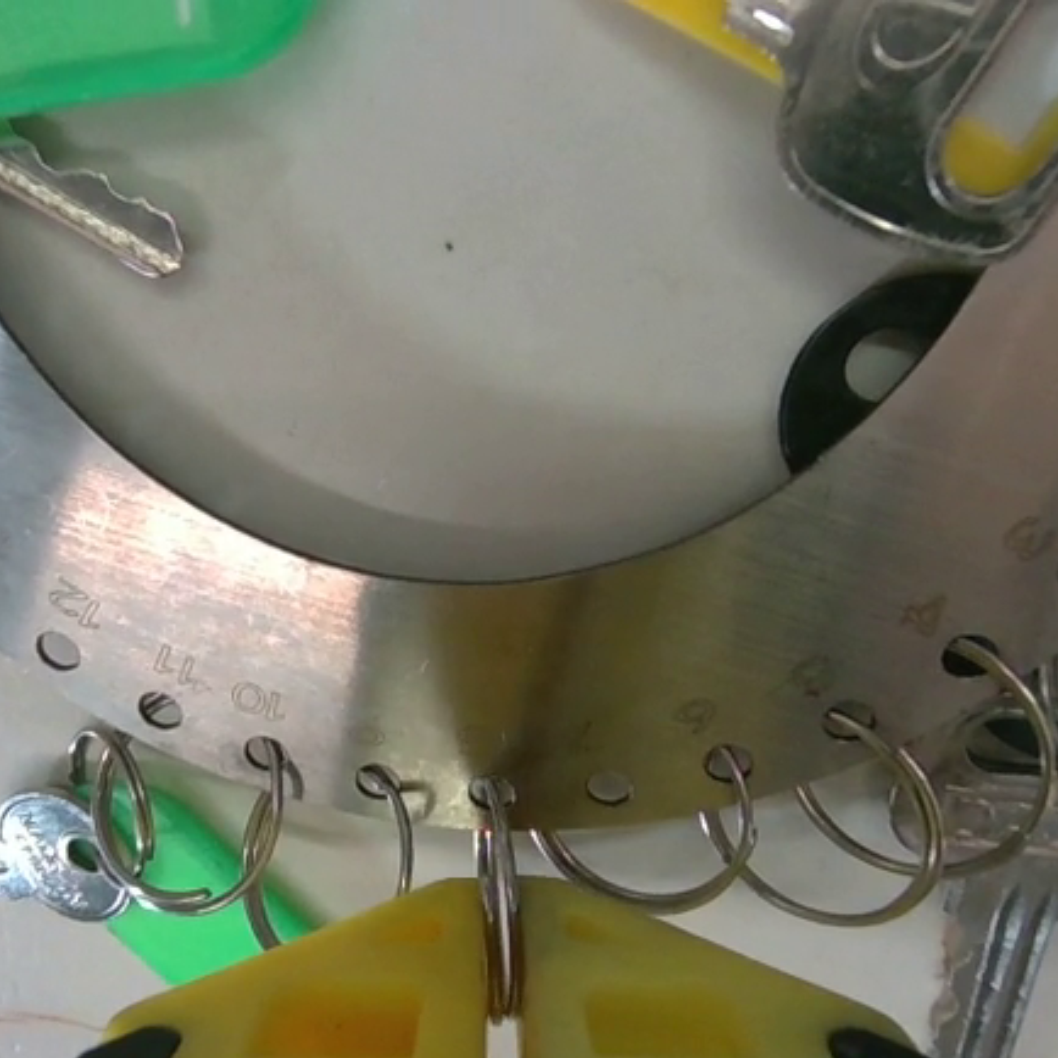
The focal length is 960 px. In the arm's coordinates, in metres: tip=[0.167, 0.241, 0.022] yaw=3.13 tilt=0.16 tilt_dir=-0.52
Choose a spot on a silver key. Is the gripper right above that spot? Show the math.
Silver key: at (28, 859)
Going straight down, the gripper lands at: (517, 873)
Offset right in the image ≈ -0.059 m
Offset up in the image ≈ -0.007 m
Image right, in the arm's axes = (cos(yaw), sin(yaw)) = (cos(3.13), sin(3.13)) = (-1.000, 0.012)
Image up, in the arm's axes = (-sin(yaw), cos(yaw)) = (-0.012, -1.000)
Move = offset right · image right + offset up · image up = -0.059 · (-1.000, 0.012) + (-0.007) · (-0.012, -1.000) = (0.059, 0.006) m
Goal = tip + move = (0.167, 0.241) + (0.059, 0.006) = (0.226, 0.247) m
Distance to move = √(0.059² + 0.006²) = 0.059 m
Lined up (within 0.02 m)? 0.059 ≥ 0.02, so no
